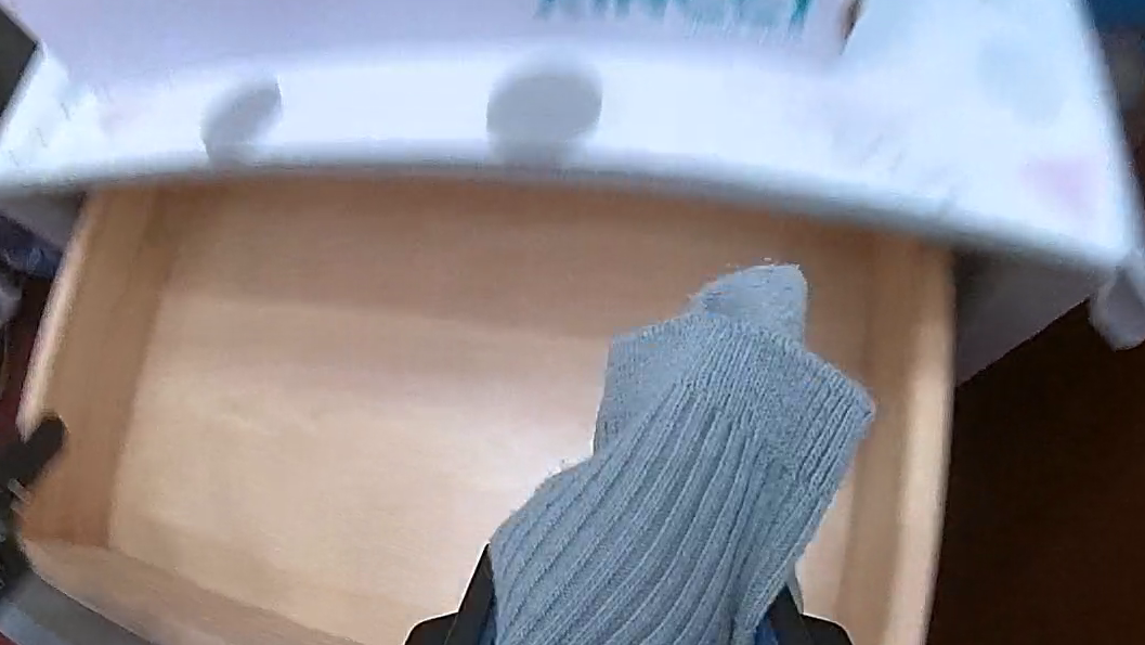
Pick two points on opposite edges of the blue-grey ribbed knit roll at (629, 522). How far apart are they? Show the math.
True size: about 4.0 cm
Edge pixels: (540, 486), (781, 584)
Size in pixels = sqrt((781 - 540)^2 + (584 - 486)^2) = 260 px
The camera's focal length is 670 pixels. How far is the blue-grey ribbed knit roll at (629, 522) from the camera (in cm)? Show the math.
Depth = focal length * true size / size in pixels = 670 * 4.0 / 260 = 10.3 cm
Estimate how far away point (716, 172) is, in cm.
16.1
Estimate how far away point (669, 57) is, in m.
0.167
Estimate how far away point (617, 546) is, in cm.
9.6
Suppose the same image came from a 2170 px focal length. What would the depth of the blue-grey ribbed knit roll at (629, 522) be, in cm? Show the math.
Depth = focal length * true size / size in pixels = 2170 * 4.0 / 260 = 33.4 cm
